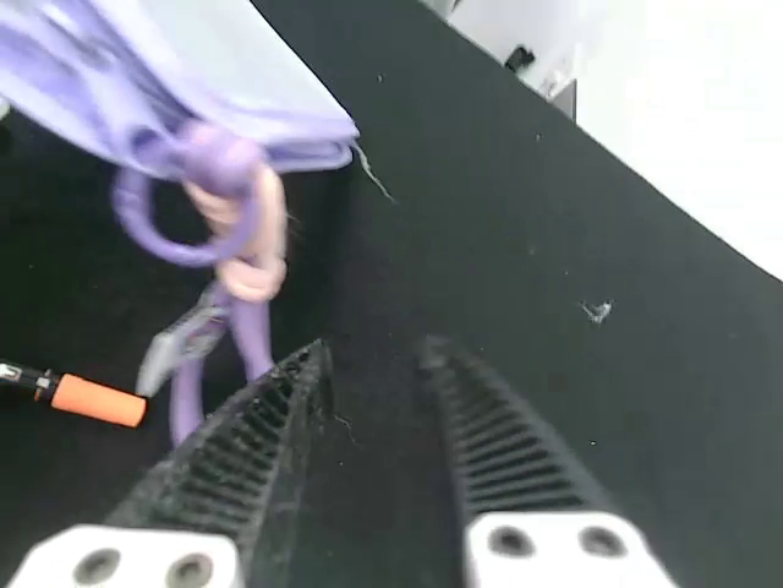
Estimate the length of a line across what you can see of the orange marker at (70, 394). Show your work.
True span: about 1.1 cm
Edge pixels: (66, 411), (75, 377)
Apparent span = sqrt((75 - 66)^2 + (411 - 377)^2) = 35 px
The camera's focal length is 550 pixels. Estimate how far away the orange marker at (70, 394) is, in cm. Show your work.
Depth = focal length * true span / apparent span = 550 * 1.1 / 35 = 17.3 cm
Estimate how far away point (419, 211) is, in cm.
30.4
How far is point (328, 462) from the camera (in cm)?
21.1
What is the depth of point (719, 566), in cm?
27.9
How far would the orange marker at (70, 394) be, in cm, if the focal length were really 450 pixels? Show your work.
Depth = focal length * true span / apparent span = 450 * 1.1 / 35 = 14.1 cm
